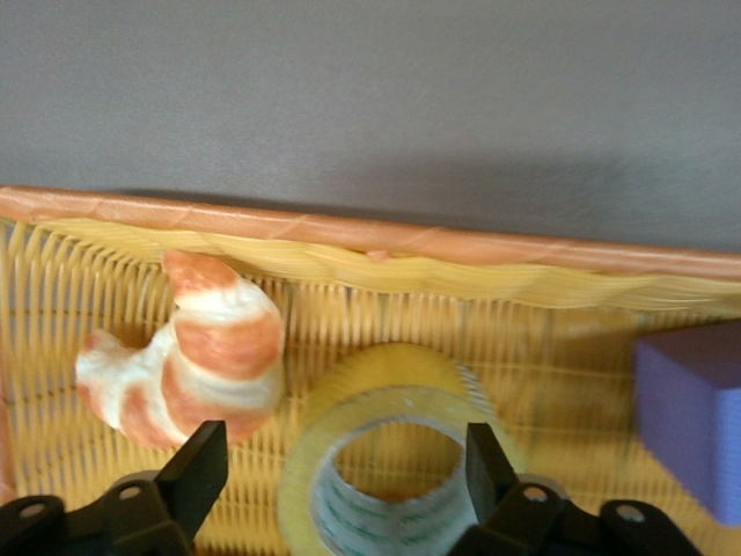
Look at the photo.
(1) If a tool sweeps the tape located at (382, 388) rightward in the camera image, does the tape located at (382, 388) get closer to the croissant located at (191, 360)?
Solution: no
(2) If the image were flipped left-to-right, on which side of the tape located at (382, 388) would the croissant located at (191, 360) be, left or right?
Solution: right
